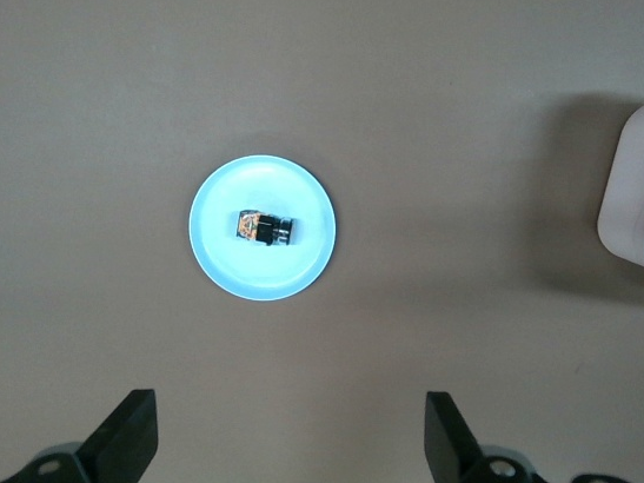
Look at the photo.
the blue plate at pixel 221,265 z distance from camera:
601mm.
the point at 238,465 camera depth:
655mm.
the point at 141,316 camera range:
620mm.
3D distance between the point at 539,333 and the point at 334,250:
301mm.
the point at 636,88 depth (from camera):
562mm.
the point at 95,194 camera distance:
593mm.
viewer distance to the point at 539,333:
616mm.
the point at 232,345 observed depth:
625mm.
